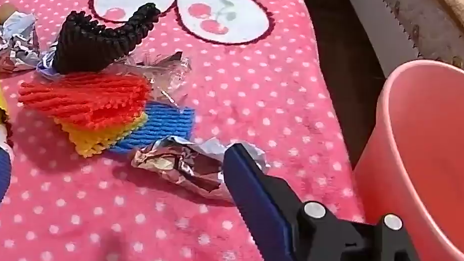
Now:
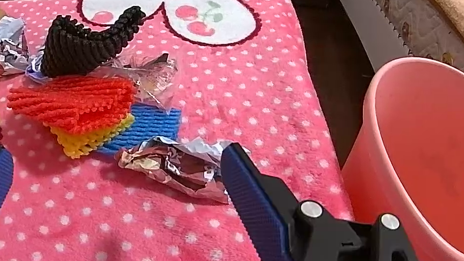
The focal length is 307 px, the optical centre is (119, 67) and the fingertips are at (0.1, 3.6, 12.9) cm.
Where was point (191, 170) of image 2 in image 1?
[205, 171]
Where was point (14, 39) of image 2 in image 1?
[25, 34]
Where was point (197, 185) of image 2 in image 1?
[211, 185]
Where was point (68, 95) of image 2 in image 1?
[82, 92]
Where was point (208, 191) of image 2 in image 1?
[222, 192]
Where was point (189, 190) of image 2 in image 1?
[203, 191]
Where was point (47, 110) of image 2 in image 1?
[59, 106]
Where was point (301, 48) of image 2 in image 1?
[314, 48]
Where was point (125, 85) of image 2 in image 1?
[139, 83]
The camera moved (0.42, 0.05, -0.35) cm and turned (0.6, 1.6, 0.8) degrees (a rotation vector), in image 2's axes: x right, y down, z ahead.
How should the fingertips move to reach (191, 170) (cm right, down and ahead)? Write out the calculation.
Match in image 1: (205, 171)
Lens distortion: too large to triangulate
Depth: about 18.4 cm
Right of the camera: about 4.6 cm
Down from the camera: about 6.6 cm
From the fingertips = (right, down, depth) - fingertips = (4.6, 6.6, 18.4) - (0.1, 3.6, 12.9) = (4.5, 3.0, 5.5) cm
Between the fingers? no
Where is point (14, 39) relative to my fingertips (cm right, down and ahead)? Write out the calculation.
Match in image 1: (25, 34)
Lens distortion: small
Without the rotation = (25, 34) rotated by (-0.6, -1.6, -0.8) degrees = (15, 38)
Parallax in x = 15 - 14 = 1 px, too small to triangulate
Depth: about 34.8 cm
Right of the camera: about -12.4 cm
Down from the camera: about -3.3 cm
From the fingertips = (right, down, depth) - fingertips = (-12.4, -3.3, 34.8) - (0.1, 3.6, 12.9) = (-12.5, -6.9, 21.9) cm
Between the fingers? no
